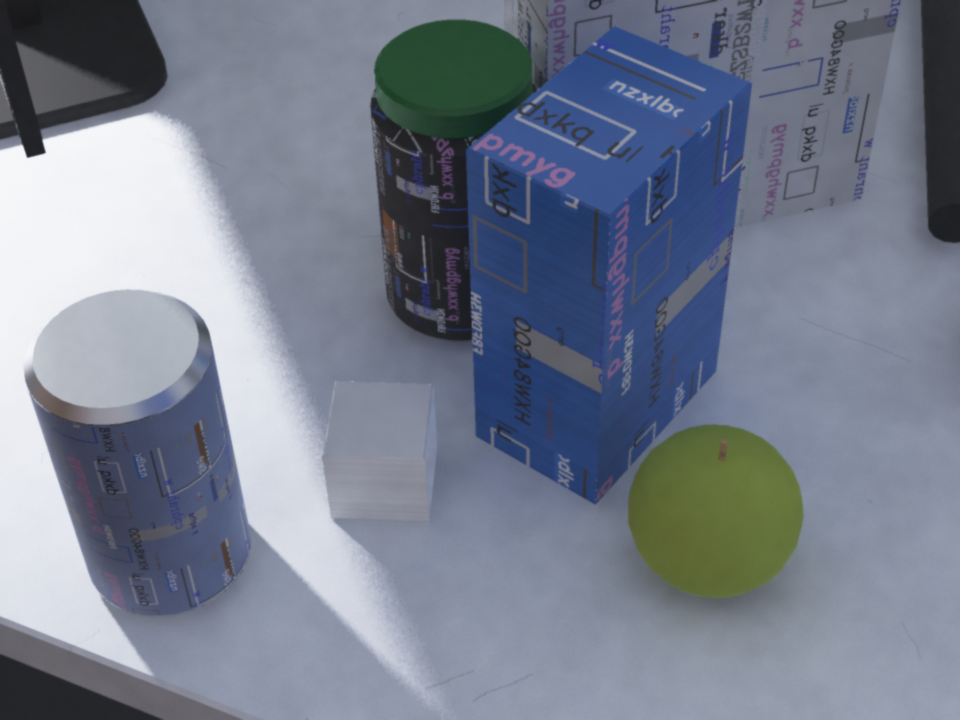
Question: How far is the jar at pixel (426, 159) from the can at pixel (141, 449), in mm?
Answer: 175 millimetres

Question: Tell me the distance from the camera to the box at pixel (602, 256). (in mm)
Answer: 570 millimetres

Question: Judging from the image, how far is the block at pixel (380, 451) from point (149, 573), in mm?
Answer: 100 millimetres

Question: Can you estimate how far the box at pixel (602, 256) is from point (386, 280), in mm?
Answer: 189 millimetres

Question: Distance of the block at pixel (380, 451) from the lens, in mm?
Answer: 640 millimetres

